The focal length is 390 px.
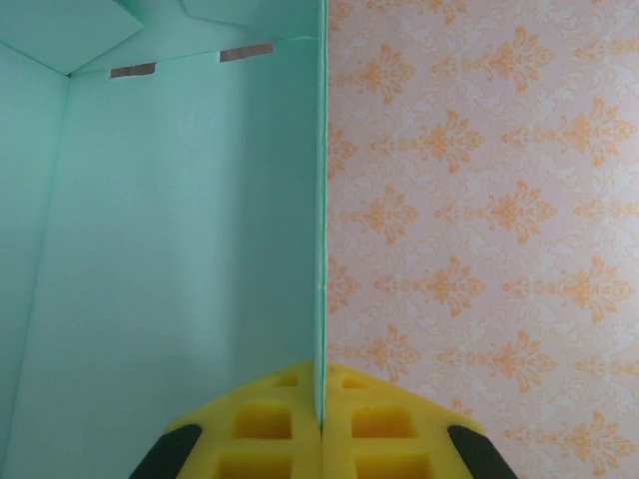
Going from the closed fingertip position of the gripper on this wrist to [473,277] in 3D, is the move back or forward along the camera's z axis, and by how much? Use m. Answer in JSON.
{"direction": "forward", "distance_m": 0.287}

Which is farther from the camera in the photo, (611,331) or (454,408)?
(454,408)

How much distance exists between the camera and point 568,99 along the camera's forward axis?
353mm

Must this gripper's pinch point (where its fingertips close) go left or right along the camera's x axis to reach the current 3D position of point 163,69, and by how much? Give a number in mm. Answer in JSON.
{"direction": "left", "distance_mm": 60}

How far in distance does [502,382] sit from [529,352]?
39 millimetres

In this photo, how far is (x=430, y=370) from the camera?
1.297ft

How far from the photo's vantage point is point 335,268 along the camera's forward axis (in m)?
0.416

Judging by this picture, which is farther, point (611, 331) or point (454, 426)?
point (611, 331)

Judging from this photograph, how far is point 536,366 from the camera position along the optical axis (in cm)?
36.9

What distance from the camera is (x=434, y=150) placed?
385mm

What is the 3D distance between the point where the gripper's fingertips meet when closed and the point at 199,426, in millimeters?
36

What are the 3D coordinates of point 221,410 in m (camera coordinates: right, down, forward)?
(-0.018, 0.031, 0.069)

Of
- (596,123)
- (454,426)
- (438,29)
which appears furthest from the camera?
(438,29)

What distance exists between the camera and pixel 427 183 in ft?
1.273

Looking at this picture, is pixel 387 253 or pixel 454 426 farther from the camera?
pixel 387 253

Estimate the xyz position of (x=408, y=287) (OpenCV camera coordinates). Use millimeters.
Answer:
(87, 53, 397)

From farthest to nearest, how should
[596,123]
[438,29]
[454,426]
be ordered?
1. [438,29]
2. [596,123]
3. [454,426]

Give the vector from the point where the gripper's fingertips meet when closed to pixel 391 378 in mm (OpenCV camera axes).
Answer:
(71, 113, 313)

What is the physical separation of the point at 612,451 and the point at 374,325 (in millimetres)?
241

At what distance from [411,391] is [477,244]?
0.164m

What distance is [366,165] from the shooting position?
1.320 feet

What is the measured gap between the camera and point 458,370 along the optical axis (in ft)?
1.274

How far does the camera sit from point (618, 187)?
1.133 feet

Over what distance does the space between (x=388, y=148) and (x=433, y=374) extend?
0.235 metres

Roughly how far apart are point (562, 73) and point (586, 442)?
0.342 meters

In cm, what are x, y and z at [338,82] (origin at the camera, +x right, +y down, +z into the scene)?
(1.6, -16.0, 40.5)

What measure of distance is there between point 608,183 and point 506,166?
0.087 meters
